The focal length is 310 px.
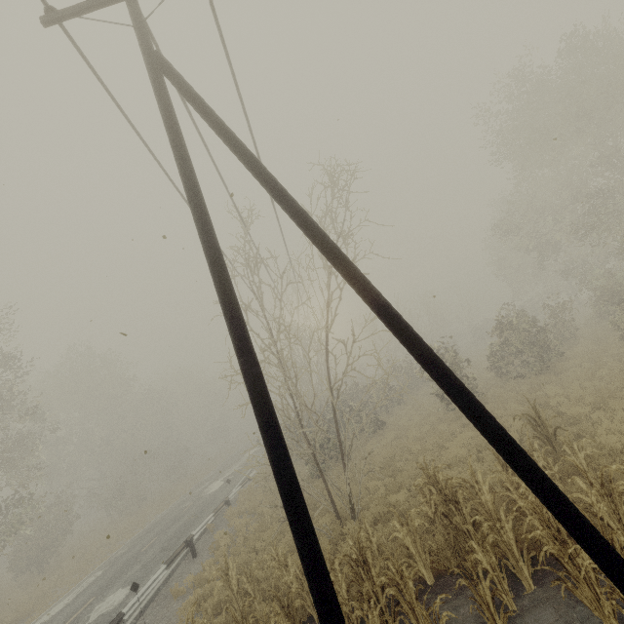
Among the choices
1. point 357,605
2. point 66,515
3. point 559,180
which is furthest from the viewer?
point 66,515

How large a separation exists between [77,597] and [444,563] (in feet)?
56.1

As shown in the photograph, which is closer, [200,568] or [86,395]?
[200,568]

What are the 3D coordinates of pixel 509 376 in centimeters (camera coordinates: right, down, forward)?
(1166, 383, 1842)

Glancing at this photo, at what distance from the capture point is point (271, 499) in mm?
15648

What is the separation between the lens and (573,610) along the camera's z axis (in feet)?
16.6

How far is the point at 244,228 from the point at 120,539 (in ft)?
81.2

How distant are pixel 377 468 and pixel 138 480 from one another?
1182 inches

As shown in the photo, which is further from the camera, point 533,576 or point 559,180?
point 559,180

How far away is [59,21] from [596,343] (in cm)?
2528

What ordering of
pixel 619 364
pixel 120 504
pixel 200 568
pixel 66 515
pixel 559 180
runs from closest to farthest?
pixel 200 568 → pixel 619 364 → pixel 559 180 → pixel 66 515 → pixel 120 504

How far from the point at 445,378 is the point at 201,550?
51.0ft

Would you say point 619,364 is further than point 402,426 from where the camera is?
No

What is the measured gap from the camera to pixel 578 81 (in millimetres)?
18406

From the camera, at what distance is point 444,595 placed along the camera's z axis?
4.71m

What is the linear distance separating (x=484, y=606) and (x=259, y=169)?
25.8 ft

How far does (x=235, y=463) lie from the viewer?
1277 inches

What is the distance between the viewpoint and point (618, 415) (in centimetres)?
908

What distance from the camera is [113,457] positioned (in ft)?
103

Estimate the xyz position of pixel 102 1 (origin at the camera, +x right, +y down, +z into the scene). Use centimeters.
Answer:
(-348, -517, 519)

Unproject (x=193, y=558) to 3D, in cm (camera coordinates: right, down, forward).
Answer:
(-506, 1052, 1333)
